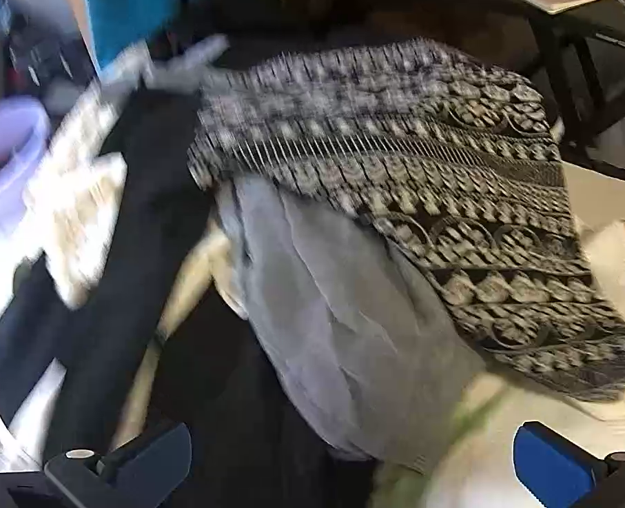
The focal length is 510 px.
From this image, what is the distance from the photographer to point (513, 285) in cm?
42.1

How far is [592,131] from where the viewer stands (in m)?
0.715

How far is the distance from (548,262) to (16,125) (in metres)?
1.668

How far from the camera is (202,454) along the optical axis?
388 millimetres

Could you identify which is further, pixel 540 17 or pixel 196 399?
pixel 540 17

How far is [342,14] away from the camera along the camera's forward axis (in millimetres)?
1002

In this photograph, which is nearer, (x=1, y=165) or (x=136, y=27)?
(x=136, y=27)

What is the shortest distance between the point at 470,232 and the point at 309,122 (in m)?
0.158

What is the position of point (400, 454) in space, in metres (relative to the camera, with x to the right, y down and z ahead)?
(0.071, 0.165, 0.399)

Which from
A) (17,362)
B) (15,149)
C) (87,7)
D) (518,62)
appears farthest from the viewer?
(15,149)

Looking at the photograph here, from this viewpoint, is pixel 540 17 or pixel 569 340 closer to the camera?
pixel 569 340

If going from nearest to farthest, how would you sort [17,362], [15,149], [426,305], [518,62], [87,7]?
1. [426,305]
2. [17,362]
3. [87,7]
4. [518,62]
5. [15,149]

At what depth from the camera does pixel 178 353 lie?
41.1 centimetres

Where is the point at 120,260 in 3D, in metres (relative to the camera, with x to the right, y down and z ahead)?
(-0.173, 0.004, 0.444)

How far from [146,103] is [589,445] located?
0.591 meters

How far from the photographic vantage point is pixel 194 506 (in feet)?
1.240

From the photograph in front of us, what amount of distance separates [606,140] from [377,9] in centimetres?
53.8

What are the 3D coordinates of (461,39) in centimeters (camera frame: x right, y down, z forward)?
(31.6, -47.7, 103.1)

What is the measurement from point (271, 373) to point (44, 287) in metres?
0.283

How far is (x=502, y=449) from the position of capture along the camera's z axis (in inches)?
17.00

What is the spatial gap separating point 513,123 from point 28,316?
1.829 ft

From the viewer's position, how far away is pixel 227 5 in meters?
0.649

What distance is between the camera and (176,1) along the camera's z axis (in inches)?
26.57
